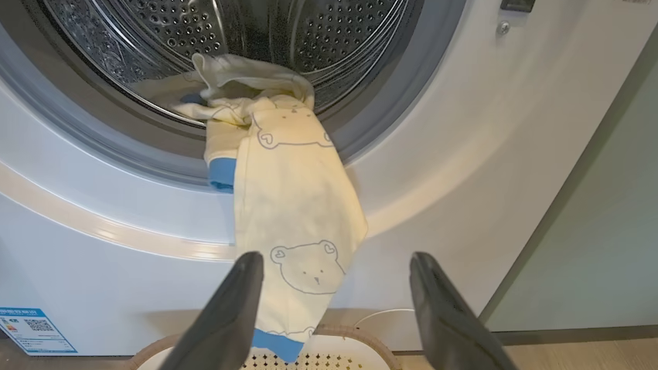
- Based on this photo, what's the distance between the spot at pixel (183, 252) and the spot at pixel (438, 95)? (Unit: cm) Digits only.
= 27.4
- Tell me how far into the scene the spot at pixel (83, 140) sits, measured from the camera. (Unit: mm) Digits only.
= 300
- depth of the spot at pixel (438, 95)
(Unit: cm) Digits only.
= 29.0
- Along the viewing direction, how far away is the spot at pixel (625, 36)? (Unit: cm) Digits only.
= 24.6
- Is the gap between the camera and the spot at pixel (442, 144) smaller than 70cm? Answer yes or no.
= yes
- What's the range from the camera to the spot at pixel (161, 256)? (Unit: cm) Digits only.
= 36.6
